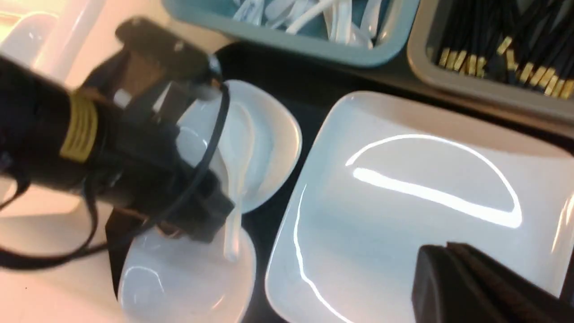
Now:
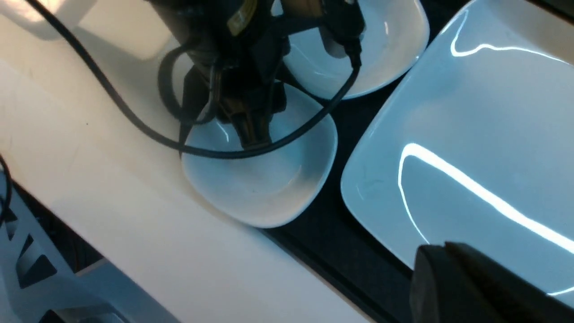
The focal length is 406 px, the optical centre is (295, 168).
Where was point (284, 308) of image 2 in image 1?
out of view
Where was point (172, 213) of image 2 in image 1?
out of view
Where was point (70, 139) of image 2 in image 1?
[14, 310]
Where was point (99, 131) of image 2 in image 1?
[38, 295]
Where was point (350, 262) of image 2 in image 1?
out of view
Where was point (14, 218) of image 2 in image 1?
out of view
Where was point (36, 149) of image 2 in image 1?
out of view
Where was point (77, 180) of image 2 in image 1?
out of view
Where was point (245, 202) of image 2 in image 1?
out of view
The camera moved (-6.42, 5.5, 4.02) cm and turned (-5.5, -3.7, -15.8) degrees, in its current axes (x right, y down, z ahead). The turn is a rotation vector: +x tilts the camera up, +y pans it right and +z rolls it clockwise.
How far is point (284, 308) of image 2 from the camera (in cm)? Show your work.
In image 1: out of view, so can't triangulate
Estimated depth ≈ 35.5 cm
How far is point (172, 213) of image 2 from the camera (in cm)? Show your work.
In image 1: out of view, so can't triangulate
Estimated depth ≈ 38.9 cm
